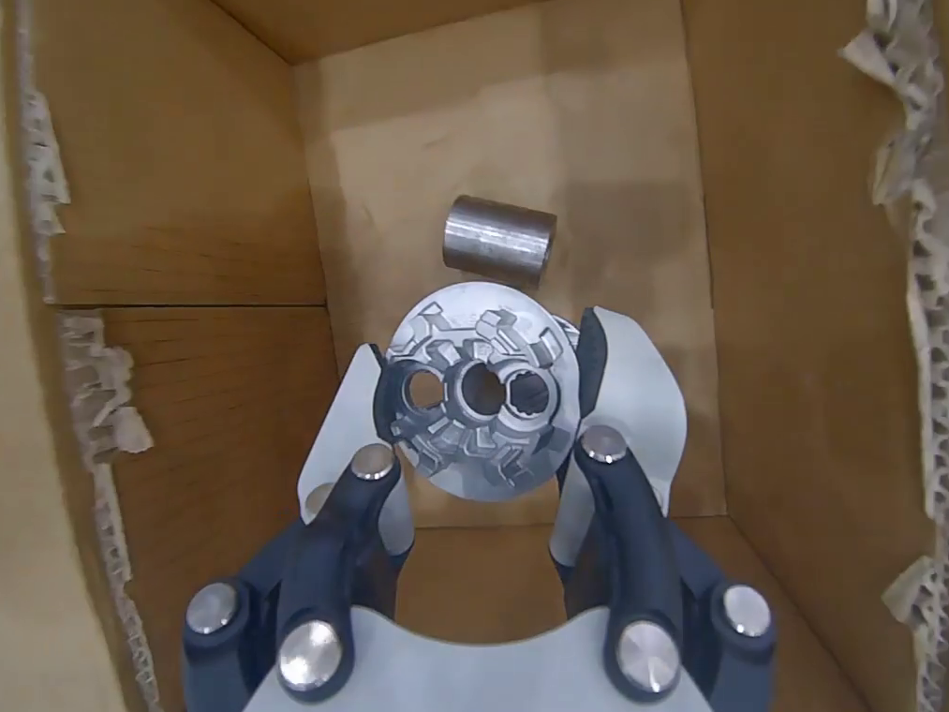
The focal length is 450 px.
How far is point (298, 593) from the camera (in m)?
0.065
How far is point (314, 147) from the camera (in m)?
0.258
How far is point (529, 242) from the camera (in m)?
0.209
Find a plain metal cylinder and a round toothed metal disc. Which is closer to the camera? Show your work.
Plain metal cylinder: pixel (499, 243), depth ≈ 21.0 cm
Round toothed metal disc: pixel (476, 403), depth ≈ 12.2 cm
Comparison: 12.2 < 21.0
Closer: round toothed metal disc
